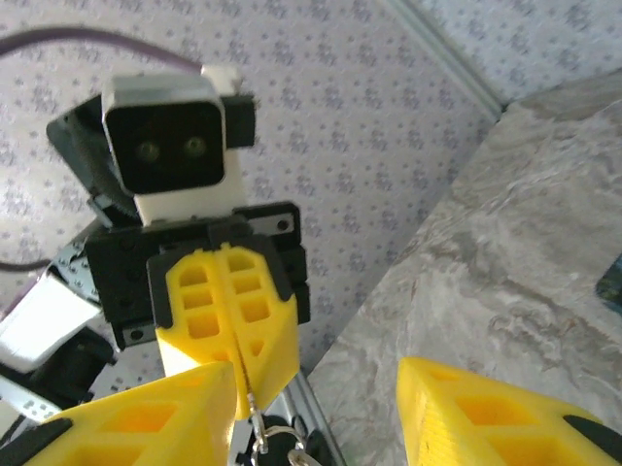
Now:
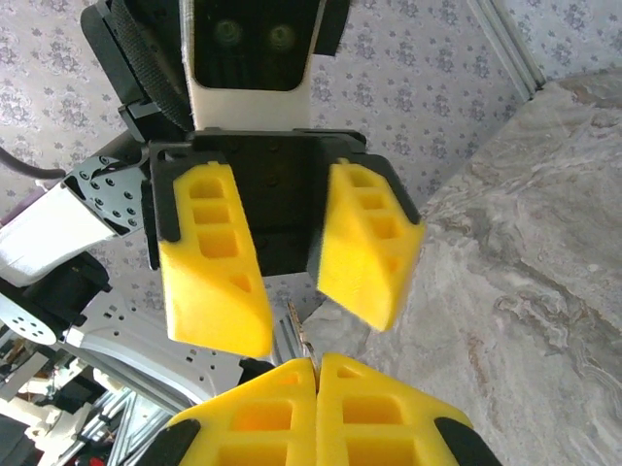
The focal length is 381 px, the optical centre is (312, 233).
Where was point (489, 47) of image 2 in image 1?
[449, 80]
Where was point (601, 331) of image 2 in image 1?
[590, 338]
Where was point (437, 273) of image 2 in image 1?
[433, 301]
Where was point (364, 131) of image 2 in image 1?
[344, 176]
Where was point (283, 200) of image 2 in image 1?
moved
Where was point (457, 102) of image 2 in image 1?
[429, 134]
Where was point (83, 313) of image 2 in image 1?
[90, 389]
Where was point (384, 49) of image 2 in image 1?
[351, 97]
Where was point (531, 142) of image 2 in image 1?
[502, 161]
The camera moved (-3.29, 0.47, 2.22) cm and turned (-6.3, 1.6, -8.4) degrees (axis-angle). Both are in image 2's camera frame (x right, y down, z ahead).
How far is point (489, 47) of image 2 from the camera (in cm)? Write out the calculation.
Match in image 1: (449, 80)
Lens distortion: small
With the camera's turn undone = (449, 80) rotated by (6.3, -1.6, 8.4) degrees = (468, 53)
Disparity in x = 468 - 489 = -21 px
Pixels from centre = 468 - 312 = 156 px
Depth = (focal length * move right - pixels from centre * move ahead) / disparity = (381 * (-3.29) - 156 * 2.22) / (-21) = (-1253.49 - 346.32) / (-21) = -1599.81 / (-21) = 76.2 cm
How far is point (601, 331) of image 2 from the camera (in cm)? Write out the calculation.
Match in image 1: (590, 338)
Lens distortion: small
With the camera's turn undone = (590, 338) rotated by (6.3, -1.6, 8.4) degrees = (552, 329)
Disparity in x = 552 - 601 = -49 px
Pixels from centre = 552 - 312 = 240 px
Depth = (focal length * move right - pixels from centre * move ahead) / disparity = (381 * (-3.29) - 240 * 2.22) / (-49) = (-1253.49 - 532.8) / (-49) = -1786.29 / (-49) = 36.5 cm
